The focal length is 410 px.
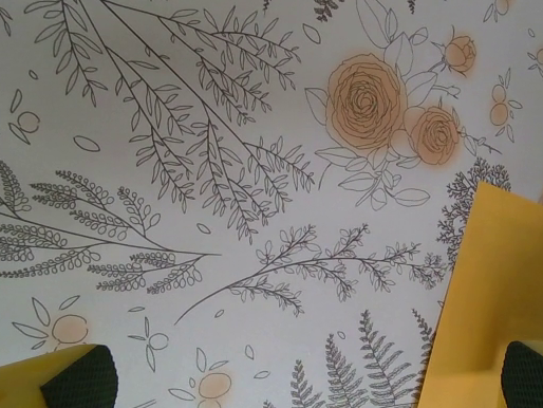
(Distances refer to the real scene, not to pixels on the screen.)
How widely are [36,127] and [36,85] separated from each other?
0.041 ft

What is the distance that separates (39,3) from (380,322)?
177 millimetres

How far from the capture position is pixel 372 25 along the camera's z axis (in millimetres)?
167

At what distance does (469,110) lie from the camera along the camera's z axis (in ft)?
0.630

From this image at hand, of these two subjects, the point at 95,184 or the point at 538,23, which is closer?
the point at 95,184

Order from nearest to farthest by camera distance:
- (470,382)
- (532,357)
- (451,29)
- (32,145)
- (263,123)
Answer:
(532,357)
(32,145)
(263,123)
(451,29)
(470,382)

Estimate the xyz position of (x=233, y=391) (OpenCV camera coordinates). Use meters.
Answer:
(-0.015, 0.076, 0.165)

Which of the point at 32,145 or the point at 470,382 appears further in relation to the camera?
the point at 470,382

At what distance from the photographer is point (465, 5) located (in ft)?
0.601

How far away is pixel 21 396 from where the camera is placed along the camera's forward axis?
0.070m

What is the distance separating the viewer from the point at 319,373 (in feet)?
0.590

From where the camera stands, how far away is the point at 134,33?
0.446ft

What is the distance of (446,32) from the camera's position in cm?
18.1

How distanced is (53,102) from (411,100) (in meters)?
0.138

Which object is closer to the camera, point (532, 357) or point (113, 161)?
point (532, 357)

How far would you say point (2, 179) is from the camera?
128 mm

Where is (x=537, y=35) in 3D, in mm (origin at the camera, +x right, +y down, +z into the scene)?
(138, -87, 203)

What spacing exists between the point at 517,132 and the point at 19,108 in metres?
0.218

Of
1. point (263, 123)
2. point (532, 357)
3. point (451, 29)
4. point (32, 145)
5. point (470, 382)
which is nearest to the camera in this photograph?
point (532, 357)

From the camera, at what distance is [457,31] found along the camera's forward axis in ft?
0.602

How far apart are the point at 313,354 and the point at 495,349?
0.119m

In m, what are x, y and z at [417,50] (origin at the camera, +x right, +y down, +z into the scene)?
(0.064, -0.067, 0.177)

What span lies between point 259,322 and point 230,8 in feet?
0.388
